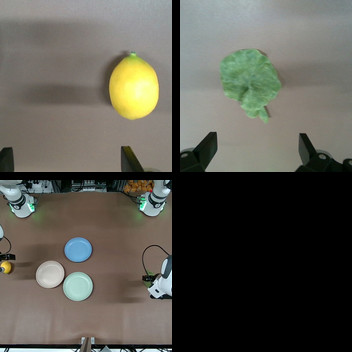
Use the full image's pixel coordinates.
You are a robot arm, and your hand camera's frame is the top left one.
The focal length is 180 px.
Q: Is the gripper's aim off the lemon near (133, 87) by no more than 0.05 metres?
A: no
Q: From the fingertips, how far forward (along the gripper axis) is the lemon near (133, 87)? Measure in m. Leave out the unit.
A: 0.055
